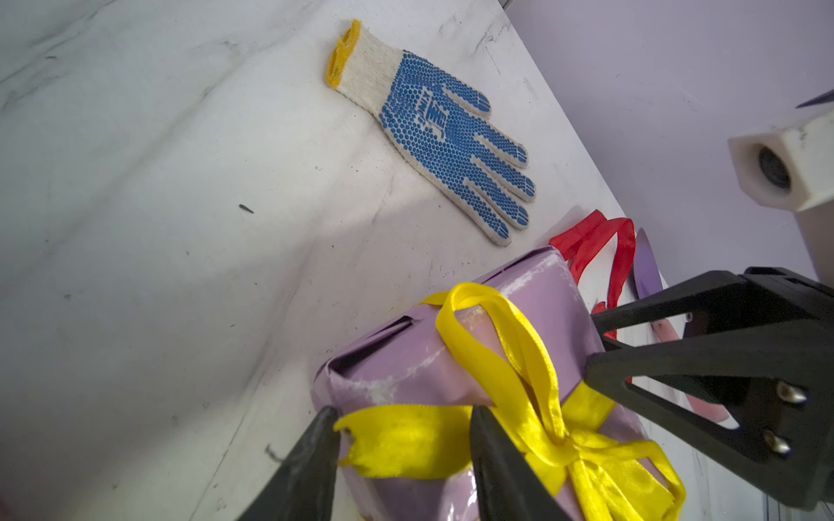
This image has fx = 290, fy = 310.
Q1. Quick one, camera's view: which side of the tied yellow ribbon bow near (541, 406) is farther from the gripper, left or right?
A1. right

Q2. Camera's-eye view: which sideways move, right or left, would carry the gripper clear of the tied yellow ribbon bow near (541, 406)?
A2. left

